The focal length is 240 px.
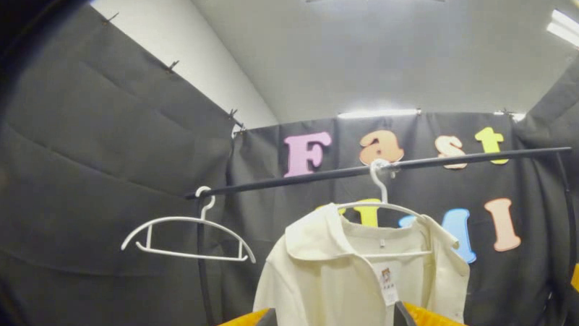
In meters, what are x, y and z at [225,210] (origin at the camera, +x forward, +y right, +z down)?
(1.207, -0.354, 0.282)

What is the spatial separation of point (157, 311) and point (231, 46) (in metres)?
3.293

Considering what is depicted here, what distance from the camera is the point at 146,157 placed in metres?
0.911

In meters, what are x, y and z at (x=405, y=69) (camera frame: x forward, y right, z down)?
(2.409, 1.354, -1.382)

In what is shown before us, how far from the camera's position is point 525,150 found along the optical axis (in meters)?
0.310

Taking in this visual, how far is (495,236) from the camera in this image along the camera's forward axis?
0.637 m

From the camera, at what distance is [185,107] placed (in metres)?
1.264

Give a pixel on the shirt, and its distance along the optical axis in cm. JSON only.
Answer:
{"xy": [358, 316], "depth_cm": 24.1}

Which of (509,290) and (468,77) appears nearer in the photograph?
(509,290)

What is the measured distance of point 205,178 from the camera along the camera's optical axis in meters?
1.260

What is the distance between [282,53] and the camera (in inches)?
109.52

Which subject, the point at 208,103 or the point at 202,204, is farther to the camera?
the point at 208,103

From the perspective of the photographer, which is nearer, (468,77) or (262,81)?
(468,77)

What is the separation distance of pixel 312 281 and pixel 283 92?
350.4cm

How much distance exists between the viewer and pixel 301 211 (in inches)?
43.93

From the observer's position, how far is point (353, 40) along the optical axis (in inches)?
91.43

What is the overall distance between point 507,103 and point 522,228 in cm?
272.1

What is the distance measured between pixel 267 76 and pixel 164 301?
3.279 m
